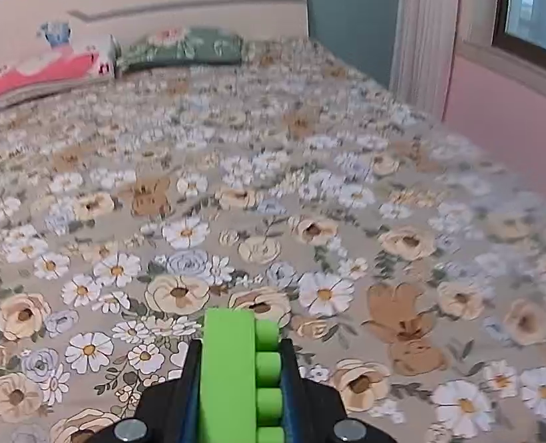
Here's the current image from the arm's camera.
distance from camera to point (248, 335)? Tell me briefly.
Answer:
The camera sees point (248, 335) at a depth of 10.6 centimetres.
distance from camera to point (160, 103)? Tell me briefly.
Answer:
The camera sees point (160, 103) at a depth of 125.4 centimetres.
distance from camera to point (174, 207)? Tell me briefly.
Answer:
The camera sees point (174, 207) at a depth of 72.9 centimetres.
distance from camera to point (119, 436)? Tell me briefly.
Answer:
The camera sees point (119, 436) at a depth of 7.1 centimetres.
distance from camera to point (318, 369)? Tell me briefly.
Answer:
The camera sees point (318, 369) at a depth of 45.0 centimetres.
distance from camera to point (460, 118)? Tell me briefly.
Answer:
The camera sees point (460, 118) at a depth of 187.7 centimetres.
